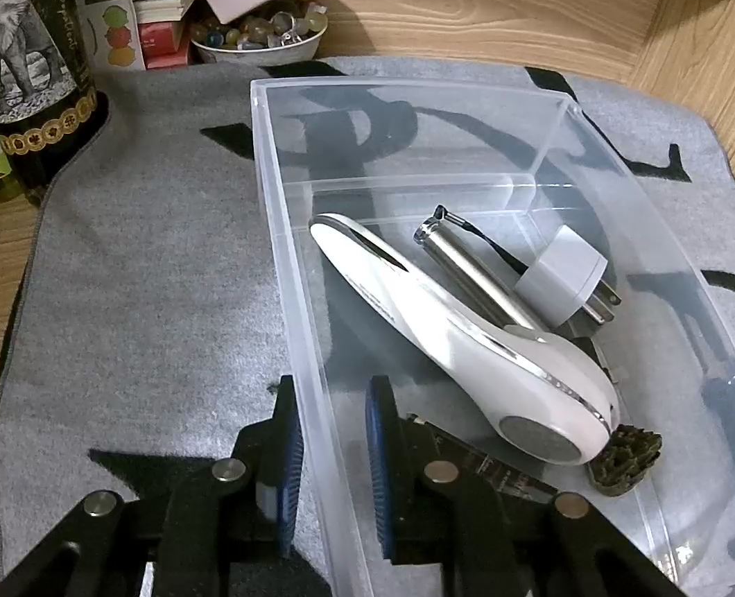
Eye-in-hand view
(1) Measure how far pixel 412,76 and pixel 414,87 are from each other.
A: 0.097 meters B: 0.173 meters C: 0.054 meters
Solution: B
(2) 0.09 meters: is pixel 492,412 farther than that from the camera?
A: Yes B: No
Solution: A
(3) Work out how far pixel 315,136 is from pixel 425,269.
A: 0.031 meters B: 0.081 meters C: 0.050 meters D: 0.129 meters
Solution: B
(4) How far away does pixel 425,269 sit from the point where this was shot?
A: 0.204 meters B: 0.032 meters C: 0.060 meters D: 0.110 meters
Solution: A
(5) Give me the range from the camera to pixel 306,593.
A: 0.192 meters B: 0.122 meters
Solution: B
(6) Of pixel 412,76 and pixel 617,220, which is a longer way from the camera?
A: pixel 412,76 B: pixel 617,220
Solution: A
